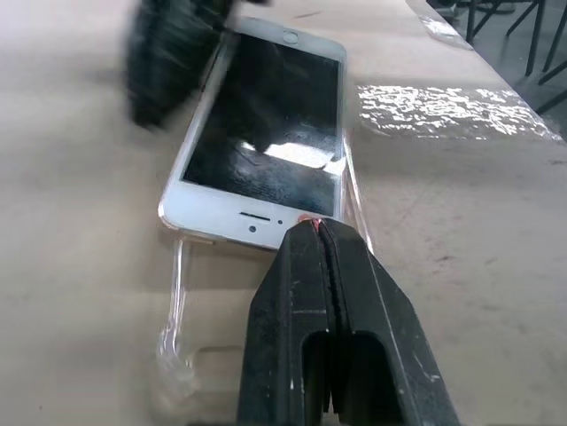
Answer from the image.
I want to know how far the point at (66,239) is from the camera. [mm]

I'd estimate 111 mm.

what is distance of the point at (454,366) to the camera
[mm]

The camera is 92 mm from the point at (454,366).

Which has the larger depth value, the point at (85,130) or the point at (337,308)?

The point at (85,130) is further.

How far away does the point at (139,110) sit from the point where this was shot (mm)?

Depth: 132 mm.

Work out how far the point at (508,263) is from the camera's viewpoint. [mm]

Depth: 115 mm.

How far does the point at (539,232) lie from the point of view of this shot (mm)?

It's about 124 mm away.

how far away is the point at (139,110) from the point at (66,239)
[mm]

Somewhere around 54 mm.

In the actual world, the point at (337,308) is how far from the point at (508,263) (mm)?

It comes to 83 mm.

